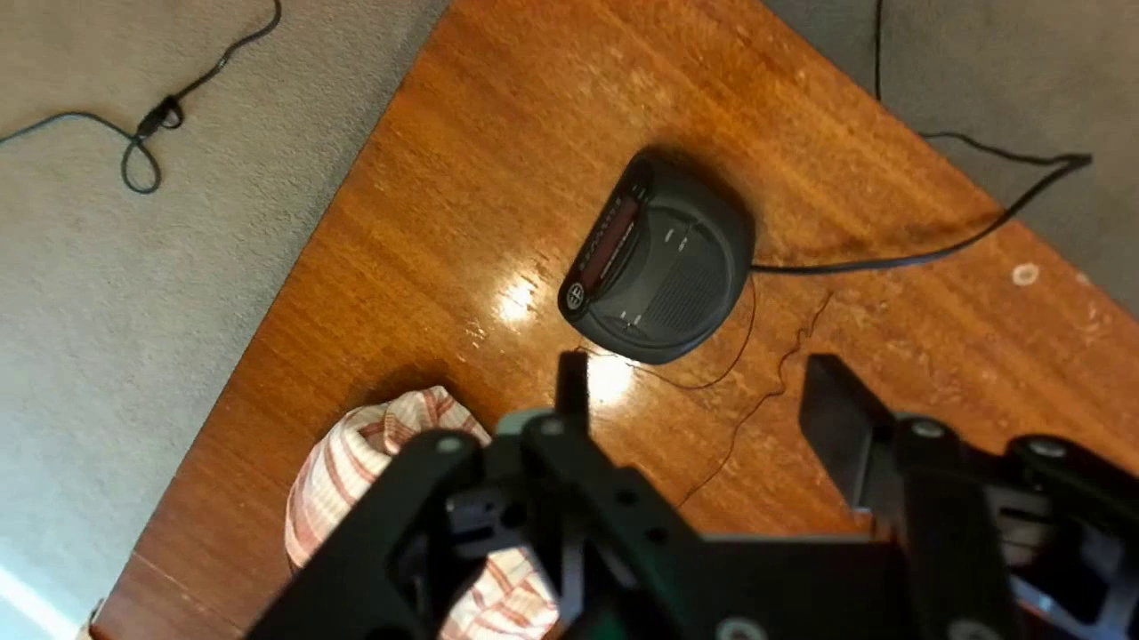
I'm about to grab the clock. How wide is it?
(A) 0.063 m
(B) 0.196 m
(C) 0.111 m
(D) 0.346 m
C

If I'm looking through this camera, how far away is the clock?
(A) 0.219 m
(B) 0.423 m
B

